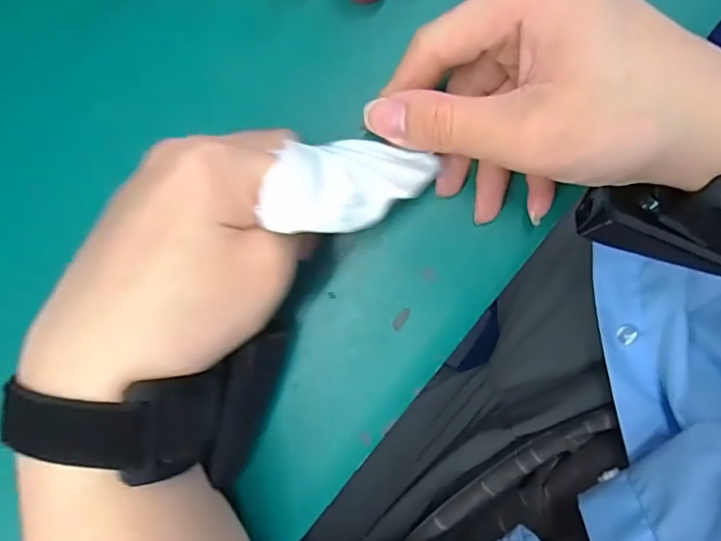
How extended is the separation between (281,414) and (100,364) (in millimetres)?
104

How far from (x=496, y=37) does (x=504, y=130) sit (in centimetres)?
3.7

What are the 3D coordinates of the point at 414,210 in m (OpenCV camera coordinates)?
(0.025, -0.028, 0.252)

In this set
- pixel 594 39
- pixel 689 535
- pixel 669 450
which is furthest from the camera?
pixel 669 450

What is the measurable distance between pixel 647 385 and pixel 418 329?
0.151 m

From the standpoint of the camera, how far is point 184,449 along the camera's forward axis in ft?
0.665

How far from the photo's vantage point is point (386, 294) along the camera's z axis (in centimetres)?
25.7

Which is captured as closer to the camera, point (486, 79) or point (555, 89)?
point (555, 89)

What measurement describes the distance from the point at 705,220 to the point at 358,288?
0.144m

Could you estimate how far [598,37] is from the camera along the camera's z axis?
0.574 ft

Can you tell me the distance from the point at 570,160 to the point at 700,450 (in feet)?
0.514

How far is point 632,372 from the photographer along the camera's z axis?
0.314 meters

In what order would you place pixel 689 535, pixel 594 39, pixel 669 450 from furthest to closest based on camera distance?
pixel 669 450 > pixel 689 535 > pixel 594 39

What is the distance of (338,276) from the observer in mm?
261

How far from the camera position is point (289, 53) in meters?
0.266

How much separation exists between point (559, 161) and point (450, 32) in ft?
0.211

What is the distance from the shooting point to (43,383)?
0.183 metres

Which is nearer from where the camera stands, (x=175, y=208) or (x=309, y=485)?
(x=175, y=208)

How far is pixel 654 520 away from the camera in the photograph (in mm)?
228

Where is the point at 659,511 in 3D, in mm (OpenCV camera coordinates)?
(127, 102, 230)

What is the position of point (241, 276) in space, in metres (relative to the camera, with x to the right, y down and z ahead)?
(-0.040, 0.002, 0.188)

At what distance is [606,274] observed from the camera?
1.108 feet

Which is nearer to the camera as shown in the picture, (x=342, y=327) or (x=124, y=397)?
(x=124, y=397)
